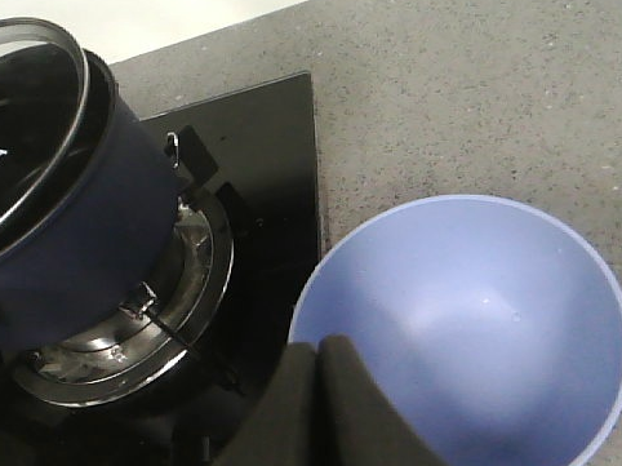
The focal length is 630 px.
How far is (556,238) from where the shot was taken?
0.969 ft

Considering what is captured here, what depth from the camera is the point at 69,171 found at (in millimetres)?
309

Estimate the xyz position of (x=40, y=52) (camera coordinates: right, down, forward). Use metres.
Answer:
(-0.158, -0.106, 0.372)

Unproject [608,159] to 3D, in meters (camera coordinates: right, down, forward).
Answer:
(0.182, -0.045, 0.386)

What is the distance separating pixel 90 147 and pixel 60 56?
0.083m

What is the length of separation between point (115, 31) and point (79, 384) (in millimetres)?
346

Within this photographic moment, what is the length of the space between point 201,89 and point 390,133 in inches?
7.61

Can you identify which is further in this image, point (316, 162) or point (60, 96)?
point (316, 162)

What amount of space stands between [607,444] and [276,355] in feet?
0.598

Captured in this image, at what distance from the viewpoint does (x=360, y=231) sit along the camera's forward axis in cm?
32.8

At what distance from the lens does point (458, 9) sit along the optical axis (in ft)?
1.667

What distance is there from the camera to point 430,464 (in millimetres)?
75

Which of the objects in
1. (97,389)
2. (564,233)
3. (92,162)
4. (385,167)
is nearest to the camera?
(564,233)

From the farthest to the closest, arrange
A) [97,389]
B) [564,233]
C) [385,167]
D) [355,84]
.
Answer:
[355,84] > [385,167] > [97,389] > [564,233]

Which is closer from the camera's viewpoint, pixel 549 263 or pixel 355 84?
pixel 549 263

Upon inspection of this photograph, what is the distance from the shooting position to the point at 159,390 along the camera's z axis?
39.6cm

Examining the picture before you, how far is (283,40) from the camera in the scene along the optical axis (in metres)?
0.561

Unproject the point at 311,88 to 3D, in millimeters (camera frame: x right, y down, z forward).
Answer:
(1, -118, 510)

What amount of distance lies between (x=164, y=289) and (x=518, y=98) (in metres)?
0.273

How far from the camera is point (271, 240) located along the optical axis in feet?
1.425

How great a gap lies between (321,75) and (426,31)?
9.1 centimetres

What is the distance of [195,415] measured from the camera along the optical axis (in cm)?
37.9
